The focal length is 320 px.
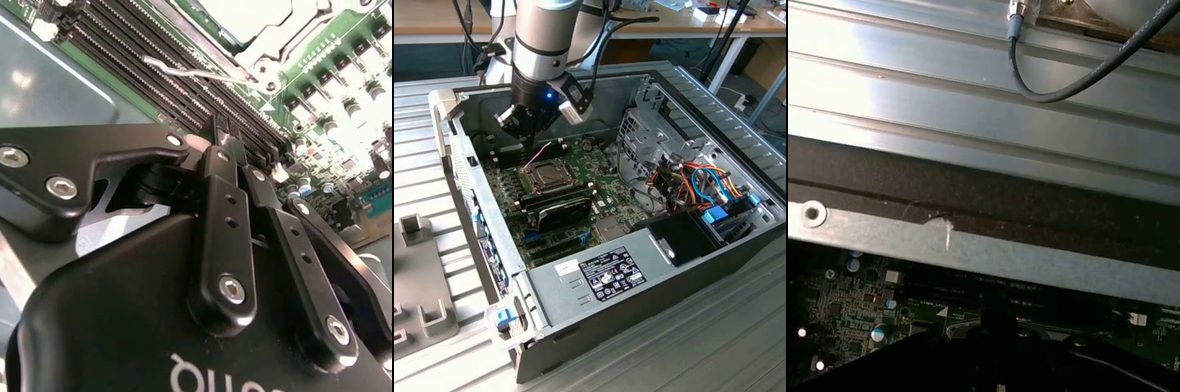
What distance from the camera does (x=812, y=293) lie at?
0.199m

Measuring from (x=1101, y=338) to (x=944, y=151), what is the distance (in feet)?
0.552

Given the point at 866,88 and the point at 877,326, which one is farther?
the point at 866,88

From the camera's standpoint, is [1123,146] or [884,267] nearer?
[884,267]

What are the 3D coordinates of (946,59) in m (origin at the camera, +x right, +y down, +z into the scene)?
(-0.028, -0.104, 0.248)

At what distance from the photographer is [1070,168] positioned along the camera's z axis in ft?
0.814

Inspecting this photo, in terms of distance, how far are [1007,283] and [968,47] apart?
0.177 m

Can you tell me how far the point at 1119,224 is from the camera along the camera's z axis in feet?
0.199

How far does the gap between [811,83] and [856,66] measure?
36mm

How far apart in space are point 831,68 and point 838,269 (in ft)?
0.490

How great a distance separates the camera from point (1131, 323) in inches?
7.82

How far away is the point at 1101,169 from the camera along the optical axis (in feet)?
0.818

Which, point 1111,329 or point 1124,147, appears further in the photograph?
point 1124,147

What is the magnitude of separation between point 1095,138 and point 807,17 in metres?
0.238

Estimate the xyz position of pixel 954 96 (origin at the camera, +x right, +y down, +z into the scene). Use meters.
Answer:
(-0.023, -0.076, 0.245)

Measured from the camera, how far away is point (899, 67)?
244mm

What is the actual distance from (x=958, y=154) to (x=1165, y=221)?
0.193 metres

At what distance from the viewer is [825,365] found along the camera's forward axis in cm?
18.8

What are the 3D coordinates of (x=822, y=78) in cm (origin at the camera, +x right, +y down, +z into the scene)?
(-12.1, -8.8, 24.0)

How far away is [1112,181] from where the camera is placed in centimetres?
24.9

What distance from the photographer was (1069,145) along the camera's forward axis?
249 mm
